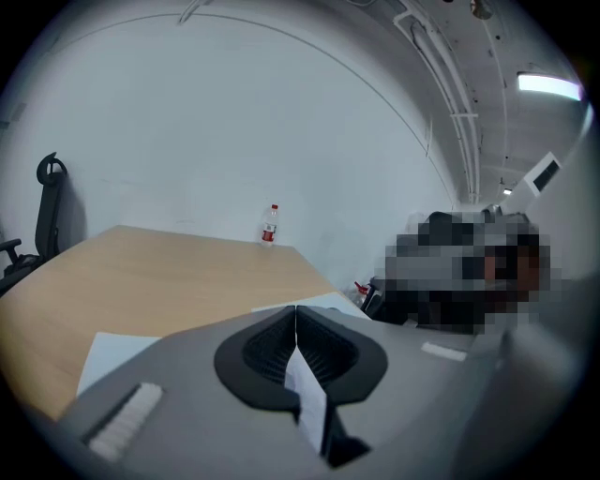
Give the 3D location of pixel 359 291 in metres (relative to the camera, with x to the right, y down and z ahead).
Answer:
(0.552, 0.479, 1.147)

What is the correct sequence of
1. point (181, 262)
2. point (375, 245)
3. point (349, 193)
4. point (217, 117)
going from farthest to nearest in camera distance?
point (375, 245), point (349, 193), point (217, 117), point (181, 262)

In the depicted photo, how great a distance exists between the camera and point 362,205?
1.04m

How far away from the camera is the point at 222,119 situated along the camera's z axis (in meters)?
0.51

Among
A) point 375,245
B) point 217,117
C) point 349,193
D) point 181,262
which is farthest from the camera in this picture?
point 375,245

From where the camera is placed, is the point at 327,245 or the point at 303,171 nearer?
the point at 303,171

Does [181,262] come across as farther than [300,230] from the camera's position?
No

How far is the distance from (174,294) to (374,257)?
1518 mm

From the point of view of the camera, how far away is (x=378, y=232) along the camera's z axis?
1231mm

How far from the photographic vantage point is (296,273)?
564mm

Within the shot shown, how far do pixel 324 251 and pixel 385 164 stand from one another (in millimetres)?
928

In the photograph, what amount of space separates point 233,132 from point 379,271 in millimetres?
1788

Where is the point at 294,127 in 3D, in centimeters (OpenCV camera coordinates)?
(-1.2, -60.6, 66.2)

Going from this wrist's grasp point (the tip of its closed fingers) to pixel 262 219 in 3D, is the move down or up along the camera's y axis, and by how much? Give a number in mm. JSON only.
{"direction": "up", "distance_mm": 148}

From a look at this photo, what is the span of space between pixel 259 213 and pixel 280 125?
492 mm

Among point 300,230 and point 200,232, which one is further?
point 300,230

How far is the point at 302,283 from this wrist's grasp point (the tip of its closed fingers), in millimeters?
405

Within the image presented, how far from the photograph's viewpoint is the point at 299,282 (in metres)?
0.50

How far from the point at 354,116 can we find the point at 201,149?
3.266ft

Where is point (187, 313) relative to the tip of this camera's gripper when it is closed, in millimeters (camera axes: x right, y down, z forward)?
(-241, 110, 126)

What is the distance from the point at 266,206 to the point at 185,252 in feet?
1.48

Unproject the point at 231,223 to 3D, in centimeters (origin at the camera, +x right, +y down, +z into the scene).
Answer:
(-34.3, -7.0, 69.5)

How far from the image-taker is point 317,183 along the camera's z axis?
82.4 cm

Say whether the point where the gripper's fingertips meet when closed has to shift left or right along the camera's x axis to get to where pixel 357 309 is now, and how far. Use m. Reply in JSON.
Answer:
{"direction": "right", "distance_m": 0.139}

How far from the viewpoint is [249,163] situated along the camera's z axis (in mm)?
640

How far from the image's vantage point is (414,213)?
1.40 metres

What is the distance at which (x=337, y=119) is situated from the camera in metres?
0.74
